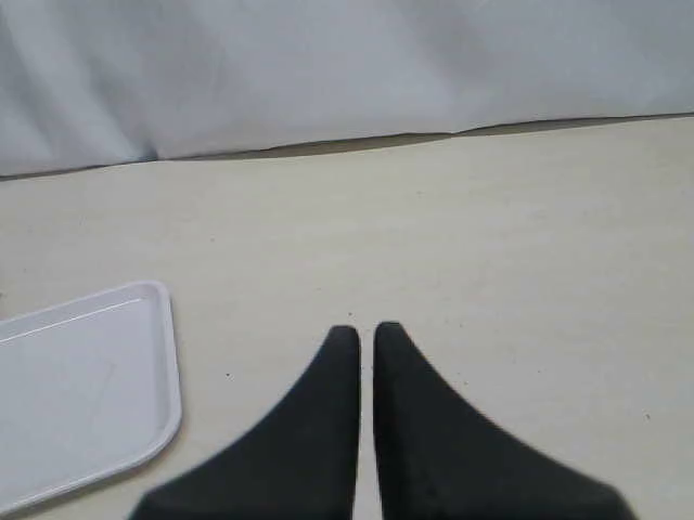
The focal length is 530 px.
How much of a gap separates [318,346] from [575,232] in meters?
0.26

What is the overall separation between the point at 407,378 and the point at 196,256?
17.92 inches

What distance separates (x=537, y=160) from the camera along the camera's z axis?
606 millimetres

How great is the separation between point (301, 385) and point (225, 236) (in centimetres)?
47.1

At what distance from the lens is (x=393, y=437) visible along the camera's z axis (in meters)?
0.08

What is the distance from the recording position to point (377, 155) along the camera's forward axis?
0.67 meters

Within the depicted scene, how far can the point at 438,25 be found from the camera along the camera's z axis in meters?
0.57

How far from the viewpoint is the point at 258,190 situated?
0.63m

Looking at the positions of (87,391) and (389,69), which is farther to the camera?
(389,69)

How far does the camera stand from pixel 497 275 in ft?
1.46

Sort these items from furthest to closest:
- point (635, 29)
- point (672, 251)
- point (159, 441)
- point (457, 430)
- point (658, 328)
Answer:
point (635, 29) → point (672, 251) → point (658, 328) → point (159, 441) → point (457, 430)

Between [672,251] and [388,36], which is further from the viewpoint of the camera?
[388,36]

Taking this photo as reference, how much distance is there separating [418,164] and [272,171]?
18.0 cm

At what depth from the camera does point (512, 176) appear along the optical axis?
584 mm

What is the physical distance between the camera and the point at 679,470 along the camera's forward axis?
0.29m

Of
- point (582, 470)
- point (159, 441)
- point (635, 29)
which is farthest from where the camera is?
point (635, 29)

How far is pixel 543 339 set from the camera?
0.38 metres

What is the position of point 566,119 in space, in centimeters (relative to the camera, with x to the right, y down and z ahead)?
(26.7, -14.3, 65.1)

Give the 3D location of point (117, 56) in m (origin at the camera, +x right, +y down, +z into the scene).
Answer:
(-0.255, -0.203, 0.603)

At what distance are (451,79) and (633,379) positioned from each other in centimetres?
38.4

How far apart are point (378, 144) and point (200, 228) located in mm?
261

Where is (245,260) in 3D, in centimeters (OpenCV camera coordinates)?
(-9.4, 2.1, 50.2)

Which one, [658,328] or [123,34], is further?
[123,34]
